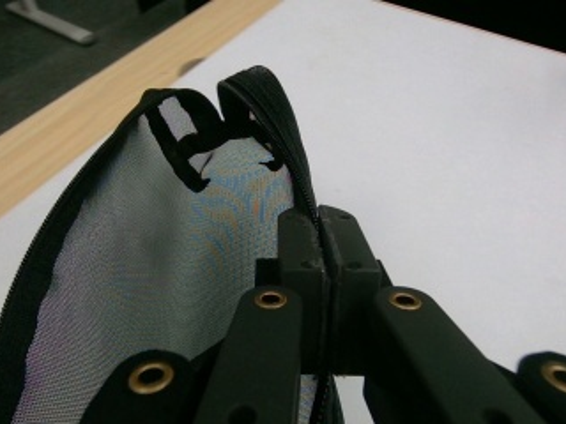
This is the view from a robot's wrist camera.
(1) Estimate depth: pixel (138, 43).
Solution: 171.0 cm
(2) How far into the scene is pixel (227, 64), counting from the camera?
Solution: 36.5 cm
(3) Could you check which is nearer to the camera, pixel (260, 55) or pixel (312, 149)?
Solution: Pixel (312, 149)
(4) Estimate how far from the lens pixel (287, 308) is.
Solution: 6.8 cm
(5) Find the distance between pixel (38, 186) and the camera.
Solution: 28.7 cm
